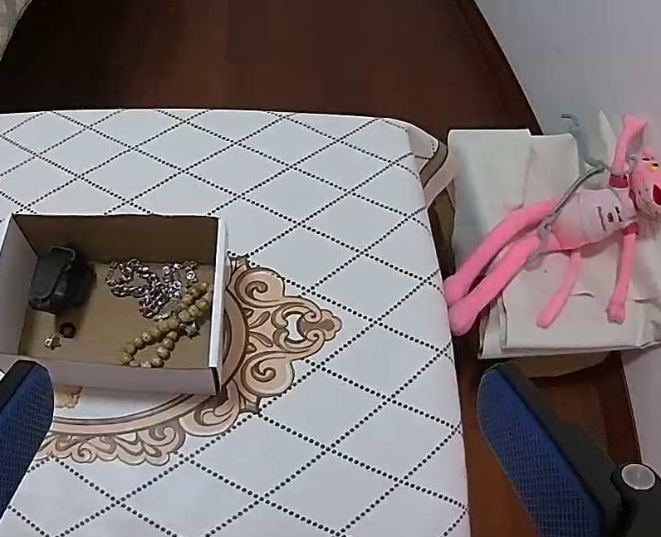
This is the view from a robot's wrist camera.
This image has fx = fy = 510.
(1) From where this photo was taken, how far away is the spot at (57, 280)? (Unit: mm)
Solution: 352 mm
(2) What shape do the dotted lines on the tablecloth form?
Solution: Diamonds
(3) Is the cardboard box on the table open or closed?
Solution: The box is open at the top.
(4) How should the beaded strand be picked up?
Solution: Gently, without tugging or snagging it
